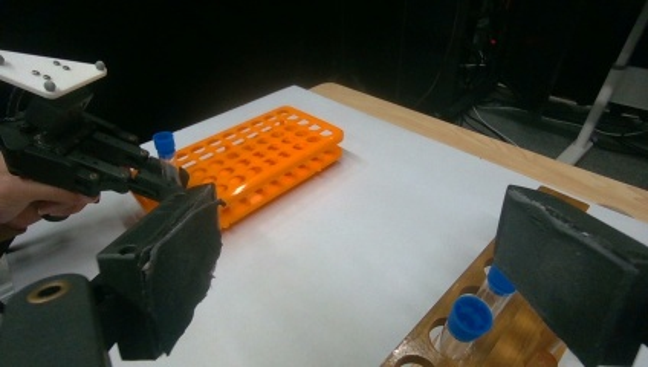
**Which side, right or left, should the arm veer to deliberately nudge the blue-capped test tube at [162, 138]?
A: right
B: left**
B

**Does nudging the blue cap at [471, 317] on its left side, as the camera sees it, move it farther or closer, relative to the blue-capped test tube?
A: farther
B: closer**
A

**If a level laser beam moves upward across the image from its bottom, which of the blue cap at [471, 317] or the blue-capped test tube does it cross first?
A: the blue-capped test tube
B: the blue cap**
B

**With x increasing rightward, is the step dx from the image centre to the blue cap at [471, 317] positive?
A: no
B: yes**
B

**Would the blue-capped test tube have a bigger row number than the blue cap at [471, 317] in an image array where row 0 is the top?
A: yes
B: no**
B

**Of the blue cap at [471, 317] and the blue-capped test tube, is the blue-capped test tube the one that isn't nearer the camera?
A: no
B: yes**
B

